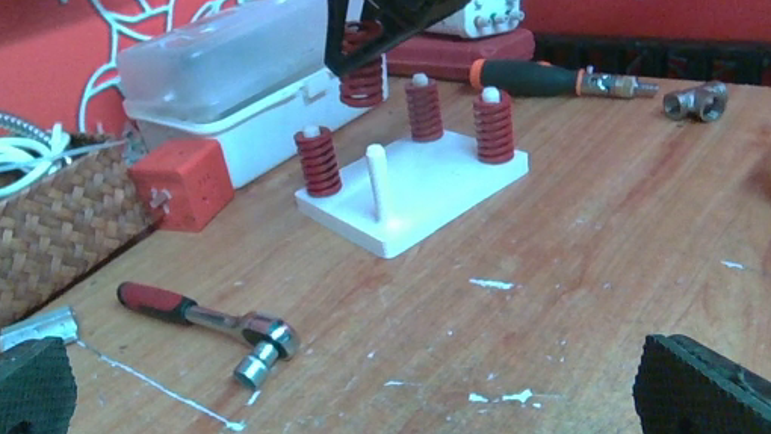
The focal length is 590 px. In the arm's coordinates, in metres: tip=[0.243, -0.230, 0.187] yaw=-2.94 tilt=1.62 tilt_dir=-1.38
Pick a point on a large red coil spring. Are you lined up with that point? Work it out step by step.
Large red coil spring: at (421, 89)
Where the gripper would land, going straight down: below the picture
Offset right in the picture ≈ 0.041 m
Offset up in the picture ≈ 0.427 m
Picture right, in the arm's axes = (cos(yaw), sin(yaw)) = (cos(-2.94), sin(-2.94)) = (-0.980, -0.200)
Picture up, in the arm's axes = (-sin(yaw), cos(yaw)) = (0.200, -0.980)
Move = offset right * picture right + offset up * picture up = 0.041 * (-0.980, -0.200) + 0.427 * (0.200, -0.980) = (0.045, -0.427) m
Target = tip + move = (0.243, -0.230) + (0.045, -0.427) = (0.288, -0.657) m
Length of the move = sqrt(0.045^2 + (-0.427)^2) = 0.429 m
Lined up (within 0.02 m)? 0.429 >= 0.02, so no
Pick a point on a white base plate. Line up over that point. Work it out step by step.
White base plate: at (437, 179)
Where the gripper would land, going straight down: below the picture
Offset right in the picture ≈ 0.039 m
Offset up in the picture ≈ 0.356 m
Picture right, in the arm's axes = (cos(yaw), sin(yaw)) = (cos(-2.94), sin(-2.94)) = (-0.980, -0.200)
Picture up, in the arm's axes = (-sin(yaw), cos(yaw)) = (0.200, -0.980)
Move = offset right * picture right + offset up * picture up = 0.039 * (-0.980, -0.200) + 0.356 * (0.200, -0.980) = (0.033, -0.357) m
Target = tip + move = (0.243, -0.230) + (0.033, -0.357) = (0.276, -0.587) m
Length of the move = sqrt(0.033^2 + (-0.357)^2) = 0.359 m
Lined up before moving (within 0.02 m)? 0.359 >= 0.02, so no
